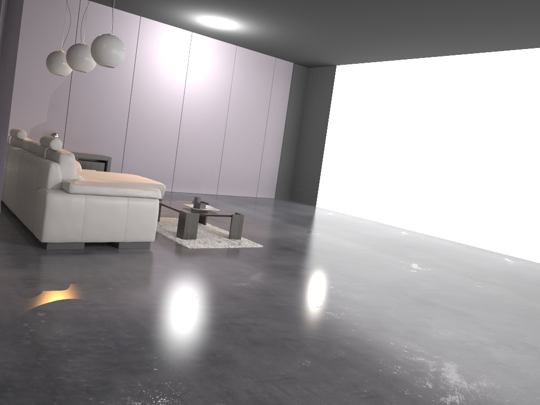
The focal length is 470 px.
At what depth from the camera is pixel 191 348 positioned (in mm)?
2236

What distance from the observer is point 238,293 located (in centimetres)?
318

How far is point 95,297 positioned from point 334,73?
806 cm

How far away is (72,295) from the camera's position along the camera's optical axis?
2718 mm

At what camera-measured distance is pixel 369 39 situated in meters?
7.45

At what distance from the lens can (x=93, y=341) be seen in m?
2.17

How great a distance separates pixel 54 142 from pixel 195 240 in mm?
1605

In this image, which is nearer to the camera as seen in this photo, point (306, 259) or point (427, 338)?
point (427, 338)

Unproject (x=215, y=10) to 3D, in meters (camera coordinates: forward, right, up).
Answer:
(7.05, -0.82, 2.55)

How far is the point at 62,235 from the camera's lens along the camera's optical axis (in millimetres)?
3641

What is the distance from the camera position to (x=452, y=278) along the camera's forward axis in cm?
464

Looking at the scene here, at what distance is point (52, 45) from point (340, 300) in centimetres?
624

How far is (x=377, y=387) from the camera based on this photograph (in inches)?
82.8

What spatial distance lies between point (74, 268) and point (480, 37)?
19.8 feet

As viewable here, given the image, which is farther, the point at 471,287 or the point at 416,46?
the point at 416,46

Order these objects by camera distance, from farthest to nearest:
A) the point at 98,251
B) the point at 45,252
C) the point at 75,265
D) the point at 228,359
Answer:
1. the point at 98,251
2. the point at 45,252
3. the point at 75,265
4. the point at 228,359

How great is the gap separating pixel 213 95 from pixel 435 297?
6357 millimetres

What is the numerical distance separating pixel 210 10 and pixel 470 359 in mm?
6079

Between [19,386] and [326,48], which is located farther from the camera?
[326,48]

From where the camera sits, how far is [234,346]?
233 cm

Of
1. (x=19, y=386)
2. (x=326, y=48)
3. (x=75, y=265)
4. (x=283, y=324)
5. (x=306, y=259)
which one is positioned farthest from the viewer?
(x=326, y=48)

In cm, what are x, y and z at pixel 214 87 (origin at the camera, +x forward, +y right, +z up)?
(908, -108, 178)

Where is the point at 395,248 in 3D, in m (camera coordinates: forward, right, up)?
(5.96, 1.60, -0.88)
